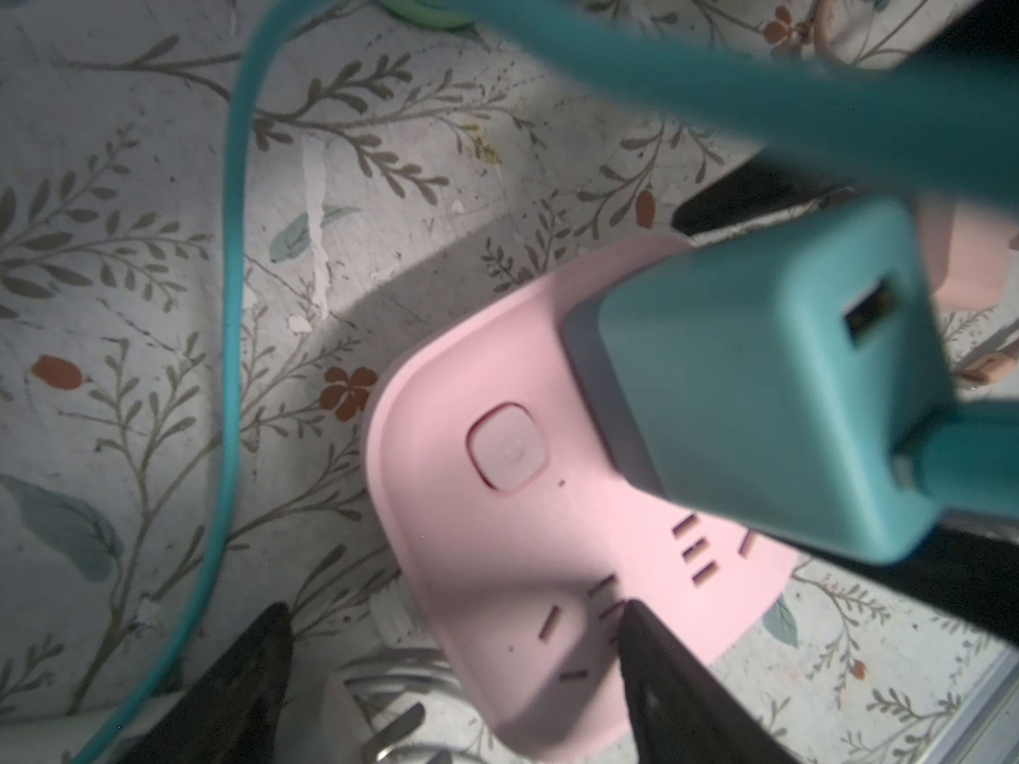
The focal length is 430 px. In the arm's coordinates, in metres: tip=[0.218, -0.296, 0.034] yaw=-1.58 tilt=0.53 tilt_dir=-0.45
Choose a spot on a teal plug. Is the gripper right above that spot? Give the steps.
Teal plug: at (761, 364)
Where the gripper would land: (449, 631)
Error right in the picture ≈ 0.027 m
Error up in the picture ≈ 0.052 m
Picture right, in the arm's axes = (cos(yaw), sin(yaw)) = (cos(-1.58), sin(-1.58)) = (-0.009, -1.000)
Picture up, in the arm's axes = (-sin(yaw), cos(yaw)) = (1.000, -0.009)
Move = error right × picture right + error up × picture up = 0.027 × (-0.009, -1.000) + 0.052 × (1.000, -0.009) = (0.052, -0.027) m
New position = tip + move = (0.218, -0.296) + (0.052, -0.027) = (0.270, -0.323) m
Distance to move = √(0.052² + (-0.027)²) = 0.059 m
Lined up (within 0.02 m)? 0.059 ≥ 0.02, so no
